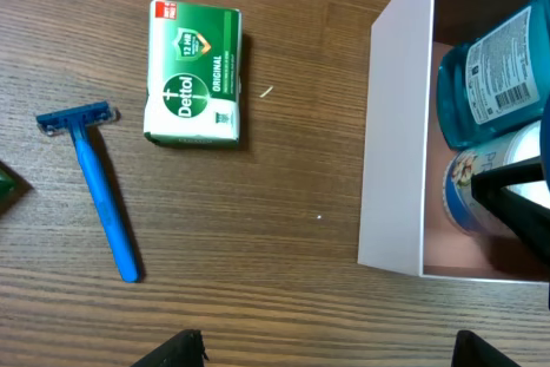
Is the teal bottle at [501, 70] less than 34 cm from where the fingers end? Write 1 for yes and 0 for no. 1
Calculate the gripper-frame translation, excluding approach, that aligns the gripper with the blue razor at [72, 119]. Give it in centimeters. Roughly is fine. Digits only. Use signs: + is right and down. (-16, -2)
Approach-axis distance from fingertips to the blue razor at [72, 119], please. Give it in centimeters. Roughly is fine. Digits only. 16
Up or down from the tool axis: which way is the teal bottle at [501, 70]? up
